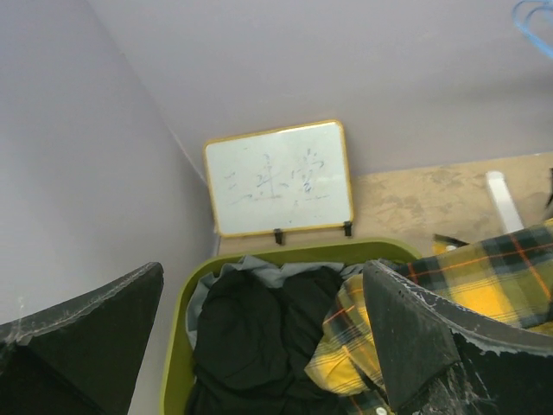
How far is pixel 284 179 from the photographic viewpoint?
69.7 centimetres

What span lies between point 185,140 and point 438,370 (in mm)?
713

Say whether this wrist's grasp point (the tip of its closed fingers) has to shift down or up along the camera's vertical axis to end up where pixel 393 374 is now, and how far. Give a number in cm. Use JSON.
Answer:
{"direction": "down", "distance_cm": 2.9}

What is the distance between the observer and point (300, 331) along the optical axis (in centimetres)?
47.5

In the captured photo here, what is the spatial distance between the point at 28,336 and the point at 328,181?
2.072 feet

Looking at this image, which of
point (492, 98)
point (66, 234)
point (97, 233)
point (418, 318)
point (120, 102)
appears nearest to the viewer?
point (418, 318)

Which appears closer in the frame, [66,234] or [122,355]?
[122,355]

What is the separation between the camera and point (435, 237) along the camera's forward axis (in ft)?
2.06

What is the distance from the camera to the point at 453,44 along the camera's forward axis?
0.53m

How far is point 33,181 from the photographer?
1.271 ft

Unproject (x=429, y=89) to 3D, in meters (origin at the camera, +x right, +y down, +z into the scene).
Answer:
(0.267, -0.217, 0.597)

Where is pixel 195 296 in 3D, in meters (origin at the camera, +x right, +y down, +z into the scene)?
(-0.136, 0.136, 0.534)

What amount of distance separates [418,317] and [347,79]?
0.57 m

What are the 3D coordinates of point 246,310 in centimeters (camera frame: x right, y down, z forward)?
(-5.4, 15.9, 53.1)

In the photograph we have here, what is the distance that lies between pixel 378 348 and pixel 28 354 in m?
0.11

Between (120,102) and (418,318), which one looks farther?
(120,102)

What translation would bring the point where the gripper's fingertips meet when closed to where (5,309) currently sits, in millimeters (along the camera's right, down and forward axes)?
(-278, 78, 197)

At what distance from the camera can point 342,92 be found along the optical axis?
0.61 meters

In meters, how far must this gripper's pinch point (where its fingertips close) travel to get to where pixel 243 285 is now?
0.41

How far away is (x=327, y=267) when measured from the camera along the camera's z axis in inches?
20.93

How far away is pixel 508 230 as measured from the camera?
1.994 ft

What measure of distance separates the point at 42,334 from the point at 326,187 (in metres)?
0.63

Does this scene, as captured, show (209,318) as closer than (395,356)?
No

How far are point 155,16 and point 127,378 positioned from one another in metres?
0.55

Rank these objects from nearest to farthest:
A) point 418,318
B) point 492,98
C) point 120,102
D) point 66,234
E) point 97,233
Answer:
1. point 418,318
2. point 66,234
3. point 97,233
4. point 120,102
5. point 492,98

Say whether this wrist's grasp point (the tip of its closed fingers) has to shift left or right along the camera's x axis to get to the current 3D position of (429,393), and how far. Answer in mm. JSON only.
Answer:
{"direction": "right", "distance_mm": 46}

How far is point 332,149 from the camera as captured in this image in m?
0.66
